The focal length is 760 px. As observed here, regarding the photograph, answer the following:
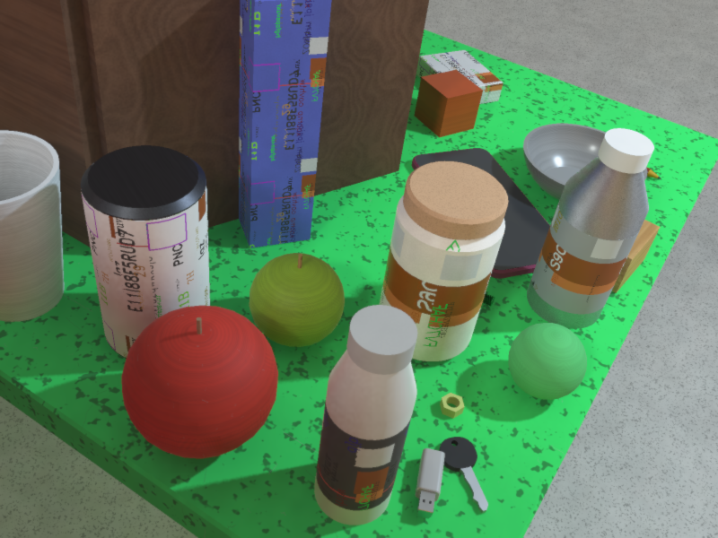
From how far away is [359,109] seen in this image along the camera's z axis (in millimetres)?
583

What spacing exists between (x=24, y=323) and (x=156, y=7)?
8.41 inches

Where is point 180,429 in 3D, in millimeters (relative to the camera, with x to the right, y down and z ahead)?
(-89, 80, 379)

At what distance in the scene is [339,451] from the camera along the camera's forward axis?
14.38 inches

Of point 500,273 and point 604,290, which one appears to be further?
point 500,273

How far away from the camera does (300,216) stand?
554mm

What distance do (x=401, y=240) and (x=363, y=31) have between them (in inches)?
7.09

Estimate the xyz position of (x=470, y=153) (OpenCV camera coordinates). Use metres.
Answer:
(0.099, -0.103, 0.673)

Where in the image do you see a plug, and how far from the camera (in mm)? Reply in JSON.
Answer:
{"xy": [429, 481], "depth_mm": 417}

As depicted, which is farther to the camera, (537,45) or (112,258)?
(537,45)

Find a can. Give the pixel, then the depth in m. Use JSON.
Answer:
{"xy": [145, 237], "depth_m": 0.396}

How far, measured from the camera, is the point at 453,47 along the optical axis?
2.781 ft

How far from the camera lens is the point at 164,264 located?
1.356 feet

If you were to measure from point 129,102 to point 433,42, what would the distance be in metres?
0.47

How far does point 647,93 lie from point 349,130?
1.82m

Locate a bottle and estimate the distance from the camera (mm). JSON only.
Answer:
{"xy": [592, 232], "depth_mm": 478}

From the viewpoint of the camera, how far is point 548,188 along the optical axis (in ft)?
2.04

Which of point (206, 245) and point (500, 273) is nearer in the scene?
point (206, 245)

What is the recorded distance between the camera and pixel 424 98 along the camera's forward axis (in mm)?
704

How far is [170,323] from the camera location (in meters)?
0.40
